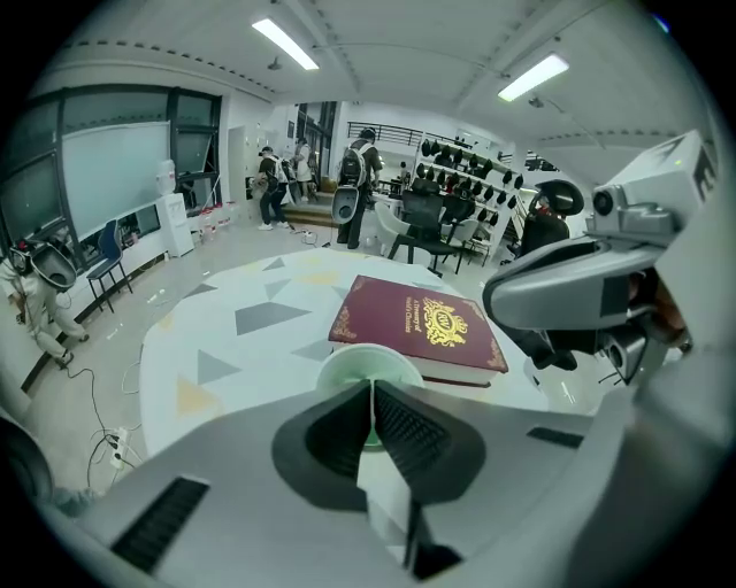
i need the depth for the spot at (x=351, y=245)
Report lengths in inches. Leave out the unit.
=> 98.7
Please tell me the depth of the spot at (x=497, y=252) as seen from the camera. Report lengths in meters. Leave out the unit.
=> 3.786
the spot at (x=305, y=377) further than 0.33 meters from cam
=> no
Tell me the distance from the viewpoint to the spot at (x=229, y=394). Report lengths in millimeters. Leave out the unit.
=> 138
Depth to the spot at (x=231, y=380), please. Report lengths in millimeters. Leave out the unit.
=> 150
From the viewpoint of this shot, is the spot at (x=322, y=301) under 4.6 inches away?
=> no
